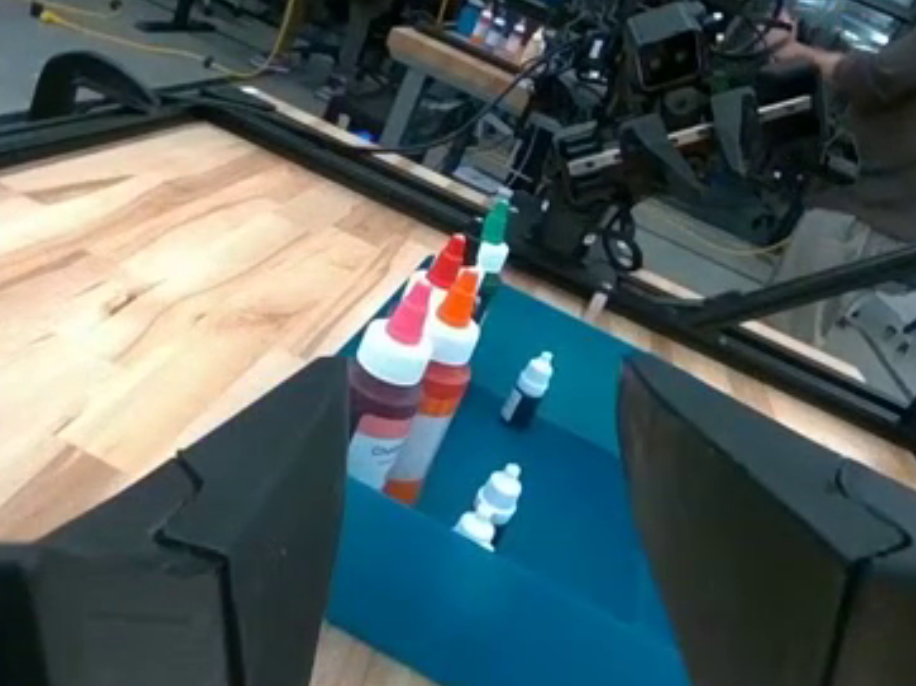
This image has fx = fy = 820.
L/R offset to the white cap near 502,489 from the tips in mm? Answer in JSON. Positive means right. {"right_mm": 25}
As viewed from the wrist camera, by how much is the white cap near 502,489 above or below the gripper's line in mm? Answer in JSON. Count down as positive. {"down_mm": 152}
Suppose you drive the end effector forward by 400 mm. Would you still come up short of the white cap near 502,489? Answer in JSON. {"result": false}
